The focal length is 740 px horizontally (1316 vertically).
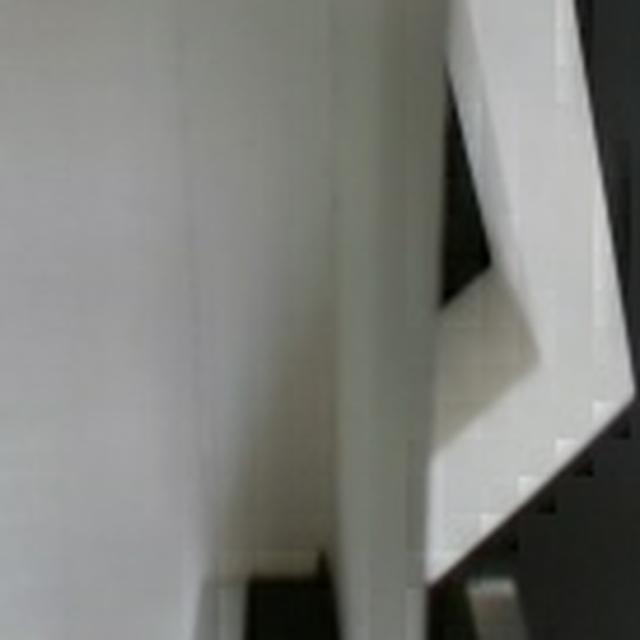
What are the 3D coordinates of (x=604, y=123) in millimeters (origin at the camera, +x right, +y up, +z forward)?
(74, 29, 194)

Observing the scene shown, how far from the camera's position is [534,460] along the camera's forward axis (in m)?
0.188

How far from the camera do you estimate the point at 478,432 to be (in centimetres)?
18.2

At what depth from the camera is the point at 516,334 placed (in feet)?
0.611

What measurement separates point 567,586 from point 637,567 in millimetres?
24

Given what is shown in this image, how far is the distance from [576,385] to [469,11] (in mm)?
63

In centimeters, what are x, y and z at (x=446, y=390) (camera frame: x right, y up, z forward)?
(3.2, -1.0, 18.6)

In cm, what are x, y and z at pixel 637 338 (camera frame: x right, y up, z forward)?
(9.1, -0.3, 21.5)

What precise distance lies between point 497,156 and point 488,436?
4.1 cm

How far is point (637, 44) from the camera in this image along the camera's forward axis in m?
0.189

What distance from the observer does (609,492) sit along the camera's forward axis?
0.747 feet

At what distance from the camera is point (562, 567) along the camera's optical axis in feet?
0.760

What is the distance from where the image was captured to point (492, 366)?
18.5 centimetres

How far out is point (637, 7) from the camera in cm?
18.7

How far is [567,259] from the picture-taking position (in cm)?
17.4

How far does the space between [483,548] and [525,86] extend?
0.091 metres
